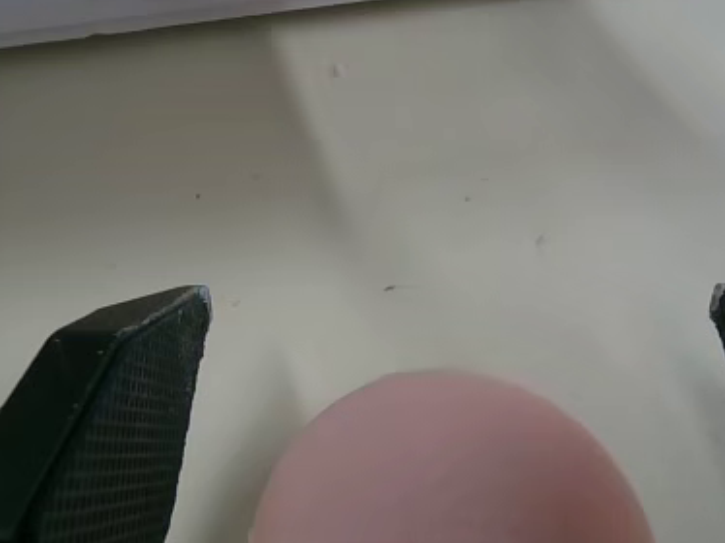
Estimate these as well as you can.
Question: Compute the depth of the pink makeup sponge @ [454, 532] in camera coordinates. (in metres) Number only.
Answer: 0.100

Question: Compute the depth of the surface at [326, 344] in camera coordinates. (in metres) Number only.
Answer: 0.136

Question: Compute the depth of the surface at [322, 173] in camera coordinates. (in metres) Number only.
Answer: 0.165

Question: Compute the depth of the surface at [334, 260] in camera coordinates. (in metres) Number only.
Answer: 0.150

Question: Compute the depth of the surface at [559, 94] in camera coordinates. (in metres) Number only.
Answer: 0.187

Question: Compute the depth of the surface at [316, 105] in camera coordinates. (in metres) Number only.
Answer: 0.179

